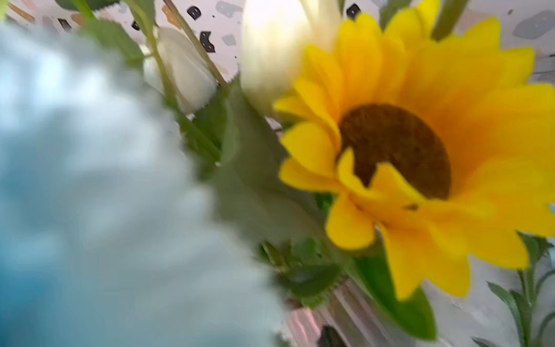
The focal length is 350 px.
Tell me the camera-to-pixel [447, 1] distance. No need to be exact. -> 10cm
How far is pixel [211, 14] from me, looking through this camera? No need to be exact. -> 50cm
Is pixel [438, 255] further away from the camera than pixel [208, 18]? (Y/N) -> N
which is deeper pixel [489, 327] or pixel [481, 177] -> Pixel [489, 327]
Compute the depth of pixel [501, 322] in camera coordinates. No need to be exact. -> 31cm
